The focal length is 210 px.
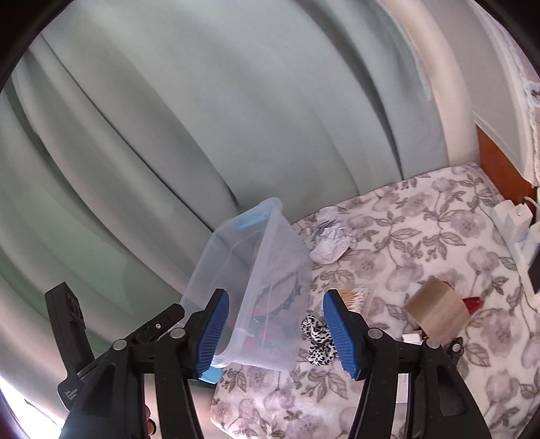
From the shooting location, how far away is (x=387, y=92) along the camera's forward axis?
24.2cm

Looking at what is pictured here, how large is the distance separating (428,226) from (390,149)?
16.4 centimetres

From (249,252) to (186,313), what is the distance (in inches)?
9.04

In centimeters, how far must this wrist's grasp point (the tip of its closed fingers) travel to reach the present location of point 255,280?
14.2

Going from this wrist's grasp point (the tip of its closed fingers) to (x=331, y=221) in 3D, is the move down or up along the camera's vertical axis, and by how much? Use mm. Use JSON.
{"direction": "up", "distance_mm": 71}

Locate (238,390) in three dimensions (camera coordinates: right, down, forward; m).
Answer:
(-0.072, 0.309, 0.333)

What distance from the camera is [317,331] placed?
28.0 cm

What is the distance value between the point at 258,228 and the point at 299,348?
26.3cm

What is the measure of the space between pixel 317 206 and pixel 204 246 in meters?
0.30

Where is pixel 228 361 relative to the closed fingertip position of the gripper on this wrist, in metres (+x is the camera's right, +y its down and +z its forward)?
(-0.053, 0.105, 0.075)

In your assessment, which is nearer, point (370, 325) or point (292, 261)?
point (370, 325)

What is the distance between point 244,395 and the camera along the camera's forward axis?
0.32 metres

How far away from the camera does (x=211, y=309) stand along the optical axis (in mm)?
96

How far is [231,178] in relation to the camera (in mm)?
451

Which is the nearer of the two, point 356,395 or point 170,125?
point 356,395

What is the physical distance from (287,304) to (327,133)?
320 millimetres

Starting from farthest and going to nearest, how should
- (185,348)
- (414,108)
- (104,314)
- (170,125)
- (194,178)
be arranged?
1. (194,178)
2. (170,125)
3. (104,314)
4. (414,108)
5. (185,348)

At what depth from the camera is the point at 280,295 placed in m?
0.32

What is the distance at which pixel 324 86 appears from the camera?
263 millimetres

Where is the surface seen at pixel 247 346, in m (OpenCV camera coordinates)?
(-0.033, 0.138, 0.237)

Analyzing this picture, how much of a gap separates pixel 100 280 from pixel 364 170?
648 millimetres

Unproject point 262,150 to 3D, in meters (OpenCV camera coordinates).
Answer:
(-0.023, -0.175, 0.390)

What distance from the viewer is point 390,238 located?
0.35 metres

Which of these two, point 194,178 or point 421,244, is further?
point 194,178

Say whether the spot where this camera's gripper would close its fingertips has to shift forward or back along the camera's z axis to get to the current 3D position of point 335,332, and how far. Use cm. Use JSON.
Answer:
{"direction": "back", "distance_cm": 3.7}

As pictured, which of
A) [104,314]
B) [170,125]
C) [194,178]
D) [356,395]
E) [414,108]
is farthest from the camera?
[194,178]

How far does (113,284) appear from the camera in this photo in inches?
14.85
